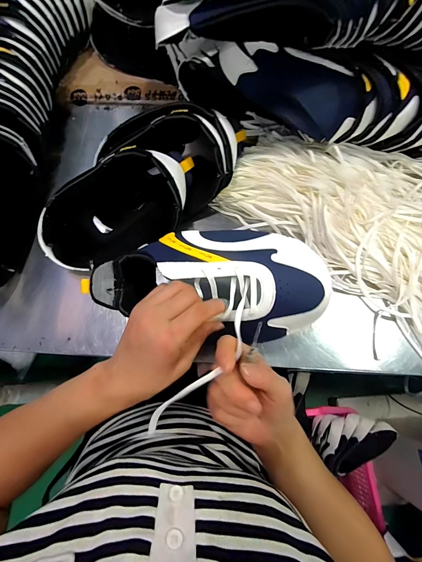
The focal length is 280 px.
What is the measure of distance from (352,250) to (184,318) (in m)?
0.299

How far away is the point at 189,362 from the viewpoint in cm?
27.3

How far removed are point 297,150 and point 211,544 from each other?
50.9 centimetres

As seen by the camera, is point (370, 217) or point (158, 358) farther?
point (370, 217)

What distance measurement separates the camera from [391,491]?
3.119ft

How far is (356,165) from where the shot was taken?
1.535 ft

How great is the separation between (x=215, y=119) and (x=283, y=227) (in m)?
0.194

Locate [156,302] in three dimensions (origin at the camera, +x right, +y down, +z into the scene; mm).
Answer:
(-51, 21, 260)

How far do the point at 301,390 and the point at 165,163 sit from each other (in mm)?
702

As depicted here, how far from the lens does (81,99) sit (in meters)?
0.562

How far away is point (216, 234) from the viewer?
0.331 metres

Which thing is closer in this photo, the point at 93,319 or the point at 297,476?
the point at 297,476

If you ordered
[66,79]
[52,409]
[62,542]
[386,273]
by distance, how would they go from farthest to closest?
1. [66,79]
2. [386,273]
3. [52,409]
4. [62,542]

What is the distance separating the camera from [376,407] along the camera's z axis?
1056 mm

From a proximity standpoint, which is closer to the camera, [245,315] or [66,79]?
[245,315]

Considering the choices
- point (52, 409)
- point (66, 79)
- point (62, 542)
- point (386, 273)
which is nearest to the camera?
point (62, 542)

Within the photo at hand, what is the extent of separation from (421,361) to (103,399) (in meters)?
0.425

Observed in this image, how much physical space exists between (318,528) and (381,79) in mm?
548

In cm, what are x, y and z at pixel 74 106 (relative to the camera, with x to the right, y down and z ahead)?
(-28.1, -35.9, 56.7)

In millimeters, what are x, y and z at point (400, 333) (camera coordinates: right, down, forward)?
(280, 77, 405)

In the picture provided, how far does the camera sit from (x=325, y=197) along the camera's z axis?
0.434m

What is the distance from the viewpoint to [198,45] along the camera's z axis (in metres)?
0.490

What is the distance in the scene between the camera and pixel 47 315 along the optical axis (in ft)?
1.430
